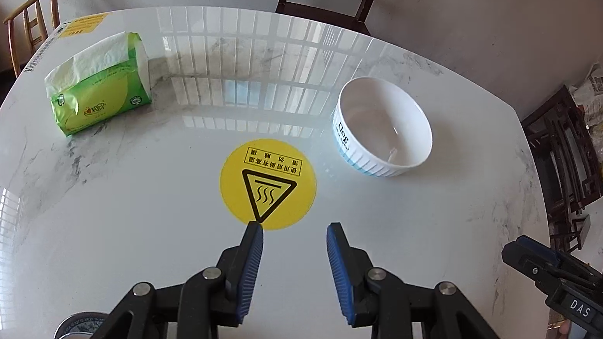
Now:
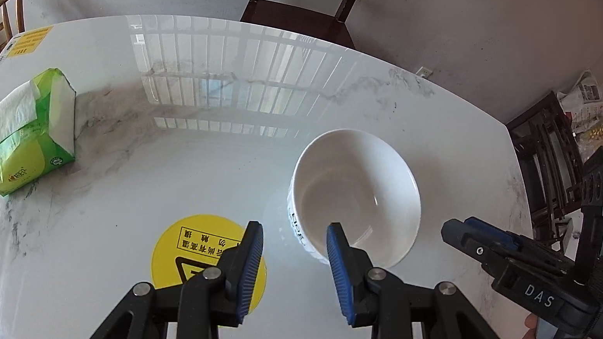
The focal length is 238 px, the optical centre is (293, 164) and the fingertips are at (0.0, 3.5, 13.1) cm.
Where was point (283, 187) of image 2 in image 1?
[326, 126]
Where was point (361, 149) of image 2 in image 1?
[383, 93]
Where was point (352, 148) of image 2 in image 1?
[375, 92]
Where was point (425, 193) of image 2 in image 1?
[439, 144]
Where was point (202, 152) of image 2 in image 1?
[262, 100]
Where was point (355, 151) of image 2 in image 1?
[378, 95]
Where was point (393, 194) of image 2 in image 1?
[410, 129]
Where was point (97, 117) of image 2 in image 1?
[171, 74]
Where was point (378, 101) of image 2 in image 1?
[395, 75]
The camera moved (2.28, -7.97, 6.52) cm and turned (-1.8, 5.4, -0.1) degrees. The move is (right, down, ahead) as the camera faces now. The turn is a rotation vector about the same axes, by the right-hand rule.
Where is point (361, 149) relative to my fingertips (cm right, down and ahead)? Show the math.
In image 1: (383, 93)
Lens distortion: too large to triangulate
Estimated depth ≈ 20.5 cm
Right of the camera ≈ 6.0 cm
Down from the camera ≈ -1.4 cm
Offset = (right, down, depth) - fingertips = (6.0, -1.4, 20.5) - (0.0, 3.5, 13.1) = (6.0, -4.9, 7.4) cm
Would the fingertips close on that exact spot? no
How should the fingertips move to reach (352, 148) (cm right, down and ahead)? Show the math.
In image 1: (375, 92)
Lens distortion: too large to triangulate
Estimated depth ≈ 20.4 cm
Right of the camera = (x - centre x) × depth / focal length = (352 - 293) × 20.4 / 238 = 5.1 cm
Down from the camera = (y - centre y) × depth / focal length = (148 - 164) × 20.4 / 238 = -1.4 cm
Offset = (right, down, depth) - fingertips = (5.1, -1.4, 20.4) - (0.0, 3.5, 13.1) = (5.1, -4.9, 7.3) cm
Would the fingertips close on that exact spot? no
